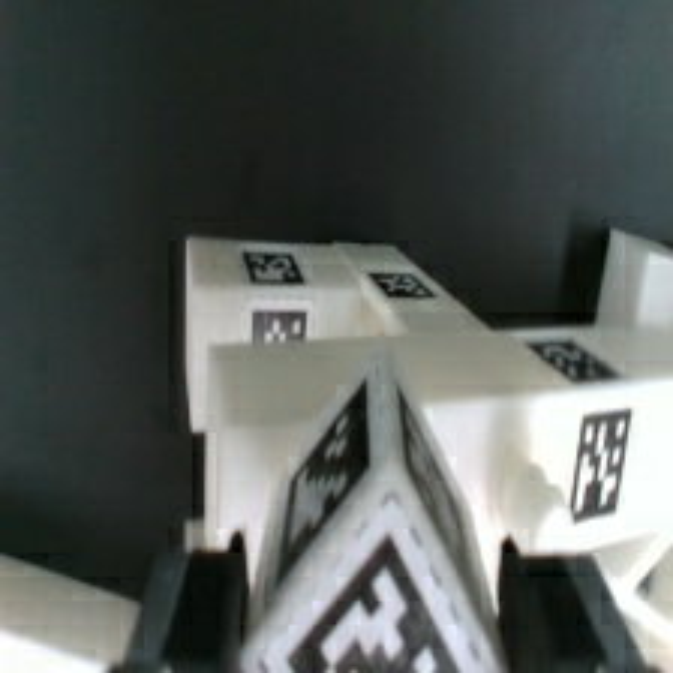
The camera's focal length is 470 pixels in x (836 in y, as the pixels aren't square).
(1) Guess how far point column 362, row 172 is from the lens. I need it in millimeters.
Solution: ~210 mm
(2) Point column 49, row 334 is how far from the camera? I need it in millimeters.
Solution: ~227 mm
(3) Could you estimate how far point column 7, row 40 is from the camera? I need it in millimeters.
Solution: ~207 mm
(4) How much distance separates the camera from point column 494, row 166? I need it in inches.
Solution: ~8 in
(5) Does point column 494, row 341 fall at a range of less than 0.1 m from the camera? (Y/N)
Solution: N
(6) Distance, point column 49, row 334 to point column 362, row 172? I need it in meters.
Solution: ~0.15 m
